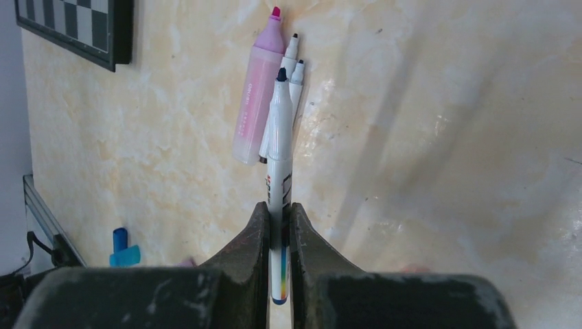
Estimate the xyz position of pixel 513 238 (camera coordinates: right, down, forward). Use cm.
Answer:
(10.0, 3.2, 13.2)

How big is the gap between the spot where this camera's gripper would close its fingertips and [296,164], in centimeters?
5.5

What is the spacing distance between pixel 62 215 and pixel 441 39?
65.9cm

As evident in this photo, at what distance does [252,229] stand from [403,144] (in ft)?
0.31

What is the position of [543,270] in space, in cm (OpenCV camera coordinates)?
(10.9, 4.5, 12.7)

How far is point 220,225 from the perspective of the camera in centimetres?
26.0

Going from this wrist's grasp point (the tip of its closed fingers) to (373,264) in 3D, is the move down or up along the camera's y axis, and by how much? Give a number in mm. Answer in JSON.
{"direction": "down", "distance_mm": 38}

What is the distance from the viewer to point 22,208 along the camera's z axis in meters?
0.69

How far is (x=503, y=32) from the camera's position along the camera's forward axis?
0.402ft

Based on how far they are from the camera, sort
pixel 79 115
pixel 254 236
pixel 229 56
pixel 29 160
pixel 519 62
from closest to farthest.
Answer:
pixel 254 236, pixel 519 62, pixel 229 56, pixel 79 115, pixel 29 160

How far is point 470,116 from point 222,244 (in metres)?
0.21

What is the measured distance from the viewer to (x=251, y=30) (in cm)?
20.3

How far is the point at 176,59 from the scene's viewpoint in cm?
26.0

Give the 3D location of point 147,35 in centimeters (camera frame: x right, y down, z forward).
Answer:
(-13.6, -12.5, 28.0)

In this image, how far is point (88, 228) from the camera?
0.47 m

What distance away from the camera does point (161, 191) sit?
31.1cm

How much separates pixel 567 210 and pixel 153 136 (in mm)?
317

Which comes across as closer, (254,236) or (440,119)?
(254,236)

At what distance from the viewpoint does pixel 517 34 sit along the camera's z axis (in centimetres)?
12.0

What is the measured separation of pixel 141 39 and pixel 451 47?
27.8 centimetres

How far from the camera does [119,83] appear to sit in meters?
0.33

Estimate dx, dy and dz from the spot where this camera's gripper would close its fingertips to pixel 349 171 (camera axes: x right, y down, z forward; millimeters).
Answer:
(39, -18, 27)

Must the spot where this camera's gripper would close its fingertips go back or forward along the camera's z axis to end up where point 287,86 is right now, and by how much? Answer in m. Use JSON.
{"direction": "back", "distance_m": 0.049}

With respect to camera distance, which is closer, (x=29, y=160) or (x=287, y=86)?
(x=287, y=86)

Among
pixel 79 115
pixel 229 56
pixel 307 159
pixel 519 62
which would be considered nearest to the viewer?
pixel 519 62

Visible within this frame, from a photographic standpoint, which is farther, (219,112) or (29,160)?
(29,160)

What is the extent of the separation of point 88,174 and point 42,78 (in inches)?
7.84
